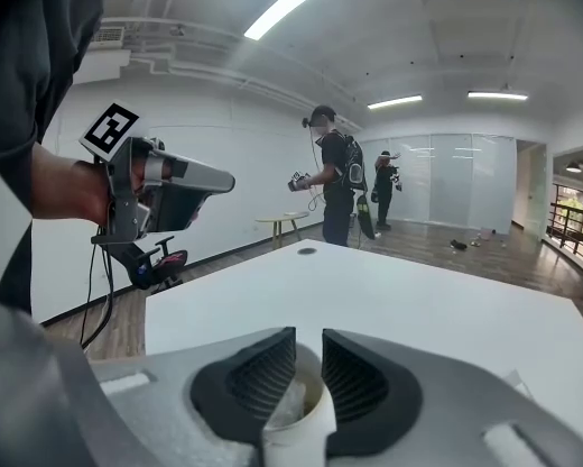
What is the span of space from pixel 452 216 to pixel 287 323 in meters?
4.545

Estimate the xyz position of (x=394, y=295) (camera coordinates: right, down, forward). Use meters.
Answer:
(0.193, 0.116, 0.274)

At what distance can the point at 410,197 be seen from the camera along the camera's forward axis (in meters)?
3.598

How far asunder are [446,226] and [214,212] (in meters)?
4.696

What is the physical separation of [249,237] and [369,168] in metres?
3.609

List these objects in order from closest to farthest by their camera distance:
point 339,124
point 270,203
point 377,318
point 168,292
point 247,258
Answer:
point 377,318 → point 168,292 → point 247,258 → point 270,203 → point 339,124

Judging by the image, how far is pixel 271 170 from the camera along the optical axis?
9.678 feet

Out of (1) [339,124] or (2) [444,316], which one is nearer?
(2) [444,316]

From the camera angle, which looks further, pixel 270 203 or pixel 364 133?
pixel 364 133

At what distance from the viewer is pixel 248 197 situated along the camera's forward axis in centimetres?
273.5

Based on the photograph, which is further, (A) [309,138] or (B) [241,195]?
(A) [309,138]

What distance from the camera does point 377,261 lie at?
42.1cm

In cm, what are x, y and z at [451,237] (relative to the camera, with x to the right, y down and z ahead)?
(288.8, 0.2, 235.0)

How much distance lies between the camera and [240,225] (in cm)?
269.7

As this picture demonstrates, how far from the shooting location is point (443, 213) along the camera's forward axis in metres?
3.069

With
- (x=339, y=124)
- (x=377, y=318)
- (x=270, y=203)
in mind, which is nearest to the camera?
(x=377, y=318)

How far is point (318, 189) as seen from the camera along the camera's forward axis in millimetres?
3841

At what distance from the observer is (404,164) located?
3550mm

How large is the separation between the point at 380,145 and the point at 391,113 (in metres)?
0.859

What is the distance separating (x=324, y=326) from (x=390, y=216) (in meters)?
4.652

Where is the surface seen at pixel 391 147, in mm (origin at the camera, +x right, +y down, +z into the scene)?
(2440, -2216, 3665)

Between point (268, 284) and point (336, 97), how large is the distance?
448.6 centimetres

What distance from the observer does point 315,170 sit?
3661mm
